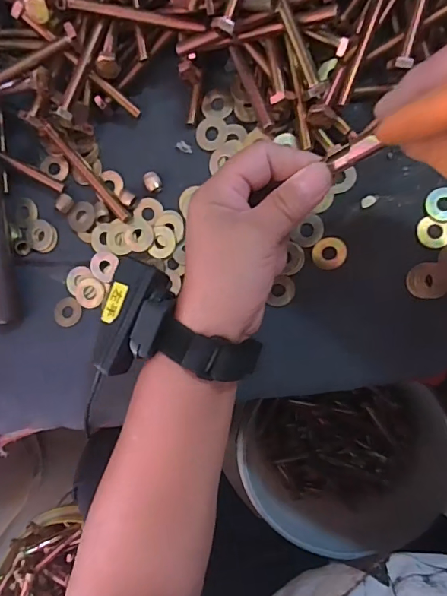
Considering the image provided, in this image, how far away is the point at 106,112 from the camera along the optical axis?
379 millimetres

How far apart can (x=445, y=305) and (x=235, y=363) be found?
16.5 cm

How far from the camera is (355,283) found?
1.121ft

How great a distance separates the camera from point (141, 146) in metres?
0.374

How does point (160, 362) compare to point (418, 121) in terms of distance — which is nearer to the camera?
point (418, 121)

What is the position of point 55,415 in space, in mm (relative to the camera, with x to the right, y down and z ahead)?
(-145, 103, 373)

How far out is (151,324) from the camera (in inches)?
10.21

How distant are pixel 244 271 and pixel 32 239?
0.215 meters

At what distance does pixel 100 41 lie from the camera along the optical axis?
0.355m

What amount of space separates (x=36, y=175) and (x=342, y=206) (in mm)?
241

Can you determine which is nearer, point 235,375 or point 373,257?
point 235,375

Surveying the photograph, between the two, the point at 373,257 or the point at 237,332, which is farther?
the point at 373,257

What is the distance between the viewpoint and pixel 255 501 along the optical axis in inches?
22.19

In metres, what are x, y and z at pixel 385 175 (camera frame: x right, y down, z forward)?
(0.116, -0.084, 0.348)

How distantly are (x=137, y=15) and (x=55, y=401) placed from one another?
29.6 centimetres

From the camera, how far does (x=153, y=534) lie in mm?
264

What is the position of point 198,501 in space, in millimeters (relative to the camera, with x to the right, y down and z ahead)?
(-17, 137, 284)

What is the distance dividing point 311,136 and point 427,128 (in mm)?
133

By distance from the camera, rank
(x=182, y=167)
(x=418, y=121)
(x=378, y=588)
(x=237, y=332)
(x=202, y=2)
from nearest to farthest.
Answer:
(x=418, y=121) < (x=237, y=332) < (x=378, y=588) < (x=202, y=2) < (x=182, y=167)

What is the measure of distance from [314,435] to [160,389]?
46.6cm

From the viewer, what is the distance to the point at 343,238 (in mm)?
345

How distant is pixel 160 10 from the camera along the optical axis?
0.350 m

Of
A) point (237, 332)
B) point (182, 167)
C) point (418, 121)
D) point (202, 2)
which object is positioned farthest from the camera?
point (182, 167)
